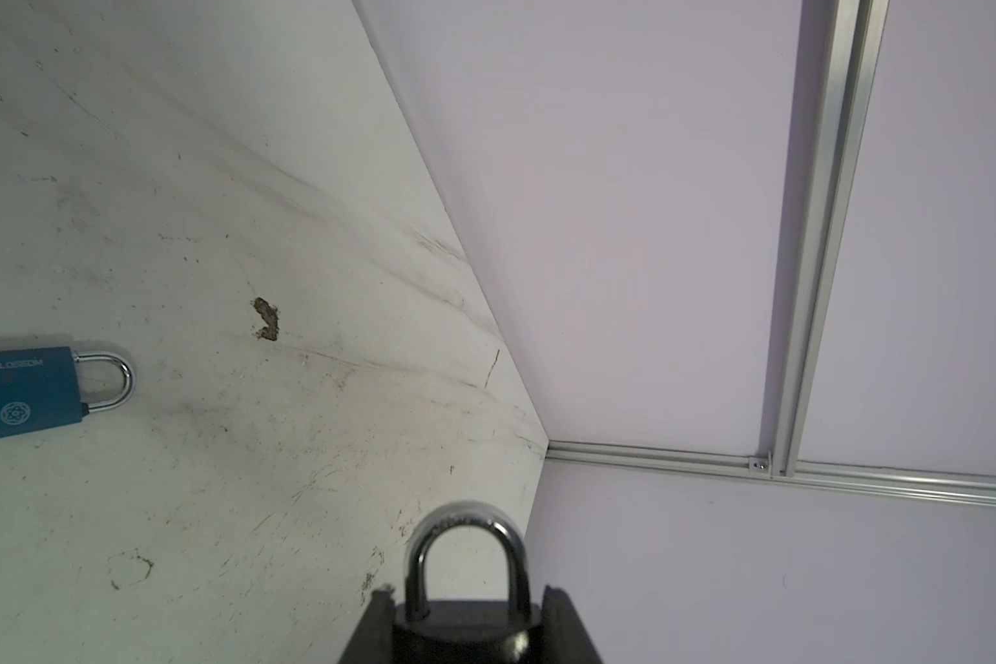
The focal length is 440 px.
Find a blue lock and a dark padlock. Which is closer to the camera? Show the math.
Blue lock: pixel (24, 383), depth ≈ 20.6 cm
Dark padlock: pixel (467, 647), depth ≈ 7.9 cm
Compare the depths: 7.9 < 20.6
Answer: dark padlock
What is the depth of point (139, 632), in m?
0.259
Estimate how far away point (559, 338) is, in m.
0.679
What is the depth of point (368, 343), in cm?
42.5
